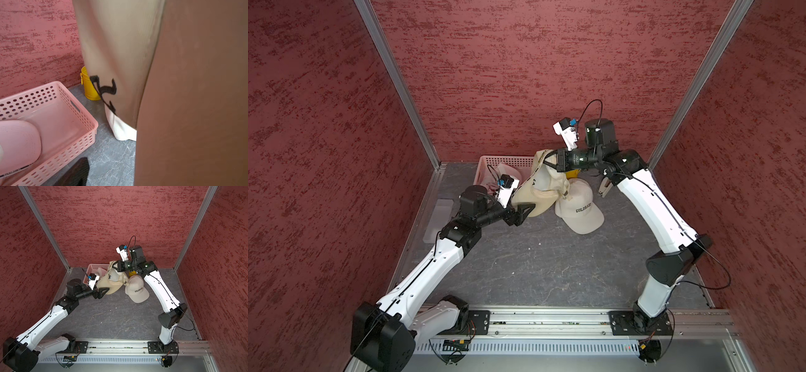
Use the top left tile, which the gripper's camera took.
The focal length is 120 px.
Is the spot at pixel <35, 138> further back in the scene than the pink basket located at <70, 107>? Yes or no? No.
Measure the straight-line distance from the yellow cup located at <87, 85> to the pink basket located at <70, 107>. 99 mm.
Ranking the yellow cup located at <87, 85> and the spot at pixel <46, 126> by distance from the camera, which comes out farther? The yellow cup located at <87, 85>.
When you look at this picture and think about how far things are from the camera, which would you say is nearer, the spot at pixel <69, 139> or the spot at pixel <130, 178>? The spot at pixel <130, 178>.
